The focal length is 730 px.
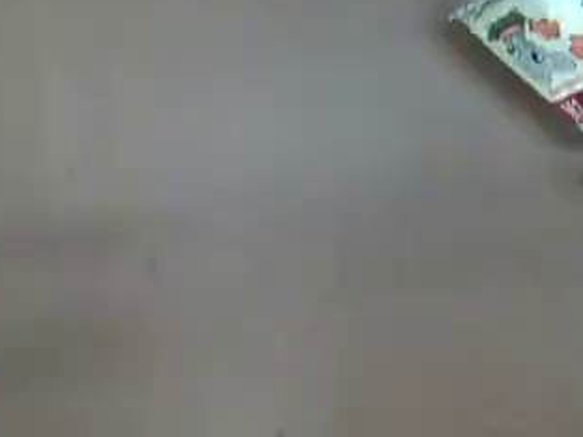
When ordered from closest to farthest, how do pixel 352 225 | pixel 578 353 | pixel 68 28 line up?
pixel 68 28
pixel 352 225
pixel 578 353

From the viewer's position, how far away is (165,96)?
565mm

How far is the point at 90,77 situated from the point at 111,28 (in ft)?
0.135

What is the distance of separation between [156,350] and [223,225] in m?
0.116

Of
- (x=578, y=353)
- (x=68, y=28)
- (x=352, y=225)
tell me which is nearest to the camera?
(x=68, y=28)

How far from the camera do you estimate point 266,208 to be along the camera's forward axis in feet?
1.922

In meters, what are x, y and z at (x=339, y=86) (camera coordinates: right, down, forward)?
(0.036, -0.104, 0.588)

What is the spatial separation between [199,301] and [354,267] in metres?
0.129

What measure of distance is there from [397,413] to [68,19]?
0.417 m

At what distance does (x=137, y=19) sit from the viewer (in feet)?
1.828

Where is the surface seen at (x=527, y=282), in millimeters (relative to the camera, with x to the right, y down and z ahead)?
(191, 53, 626)

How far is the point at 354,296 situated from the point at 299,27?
220 millimetres

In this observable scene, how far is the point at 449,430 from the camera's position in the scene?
626 mm

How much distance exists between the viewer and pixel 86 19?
0.551 metres

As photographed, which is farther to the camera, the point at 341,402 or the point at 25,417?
the point at 341,402

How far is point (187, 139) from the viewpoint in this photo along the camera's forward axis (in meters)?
0.571

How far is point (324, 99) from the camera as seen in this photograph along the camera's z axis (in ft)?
1.924

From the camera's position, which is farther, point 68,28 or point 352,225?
point 352,225

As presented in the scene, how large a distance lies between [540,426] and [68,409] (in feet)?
1.297

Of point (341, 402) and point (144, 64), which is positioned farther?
point (341, 402)

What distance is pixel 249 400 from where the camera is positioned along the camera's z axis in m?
0.597

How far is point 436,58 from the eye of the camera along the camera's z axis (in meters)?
0.598

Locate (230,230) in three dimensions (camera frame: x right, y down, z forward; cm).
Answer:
(-5.0, 1.0, 58.3)
